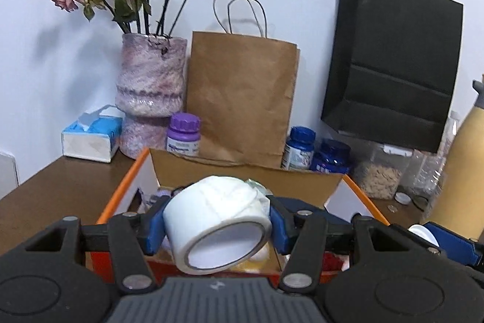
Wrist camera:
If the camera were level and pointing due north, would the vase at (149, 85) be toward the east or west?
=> West
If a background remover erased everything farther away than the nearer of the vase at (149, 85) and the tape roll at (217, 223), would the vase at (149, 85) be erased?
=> Yes
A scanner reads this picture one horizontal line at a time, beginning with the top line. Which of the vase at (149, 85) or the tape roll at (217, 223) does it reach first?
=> The vase
